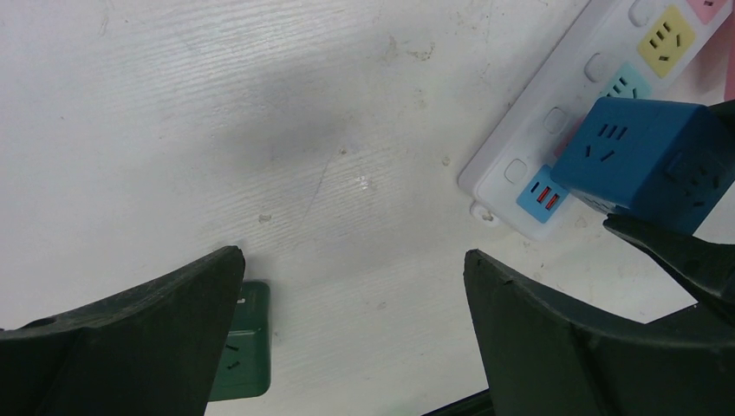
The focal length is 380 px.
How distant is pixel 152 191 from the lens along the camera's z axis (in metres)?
0.240

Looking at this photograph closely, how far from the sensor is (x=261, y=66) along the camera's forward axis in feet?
0.751

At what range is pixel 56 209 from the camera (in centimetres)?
23.2

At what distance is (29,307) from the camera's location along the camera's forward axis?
0.248 m

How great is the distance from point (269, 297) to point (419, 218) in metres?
0.125

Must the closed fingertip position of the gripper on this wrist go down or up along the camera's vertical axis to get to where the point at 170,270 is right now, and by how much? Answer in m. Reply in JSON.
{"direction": "down", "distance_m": 0.024}

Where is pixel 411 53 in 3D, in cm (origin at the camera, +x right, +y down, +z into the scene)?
(3.0, -10.5, 24.5)

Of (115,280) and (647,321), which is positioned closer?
(115,280)

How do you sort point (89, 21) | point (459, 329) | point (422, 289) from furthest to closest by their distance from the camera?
point (459, 329)
point (422, 289)
point (89, 21)

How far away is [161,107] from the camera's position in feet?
0.739

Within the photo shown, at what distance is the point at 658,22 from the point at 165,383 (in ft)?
1.076

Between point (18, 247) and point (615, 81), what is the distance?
0.403m

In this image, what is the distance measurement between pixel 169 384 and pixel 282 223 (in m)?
0.175

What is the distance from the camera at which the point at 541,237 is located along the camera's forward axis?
28.1cm

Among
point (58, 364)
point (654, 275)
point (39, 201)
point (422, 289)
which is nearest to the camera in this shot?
point (58, 364)

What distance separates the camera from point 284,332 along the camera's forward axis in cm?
29.7

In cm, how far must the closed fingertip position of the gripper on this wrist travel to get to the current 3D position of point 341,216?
12.6

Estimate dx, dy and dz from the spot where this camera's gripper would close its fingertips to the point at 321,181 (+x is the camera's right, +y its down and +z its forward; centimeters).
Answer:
(-2.5, -3.9, 11.2)

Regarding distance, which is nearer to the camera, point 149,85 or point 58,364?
point 58,364

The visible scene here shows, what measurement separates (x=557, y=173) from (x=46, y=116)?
306 mm

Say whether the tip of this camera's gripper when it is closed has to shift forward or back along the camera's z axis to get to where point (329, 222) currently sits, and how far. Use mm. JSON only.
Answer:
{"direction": "forward", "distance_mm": 124}

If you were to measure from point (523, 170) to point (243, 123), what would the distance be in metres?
0.189

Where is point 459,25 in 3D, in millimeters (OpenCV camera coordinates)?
(62, -123, 246)

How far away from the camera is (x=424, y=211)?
0.286 m

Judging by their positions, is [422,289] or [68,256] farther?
[422,289]

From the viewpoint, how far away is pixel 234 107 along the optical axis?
234 mm

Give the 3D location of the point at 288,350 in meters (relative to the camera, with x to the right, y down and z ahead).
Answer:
(-0.063, 0.112, 0.303)
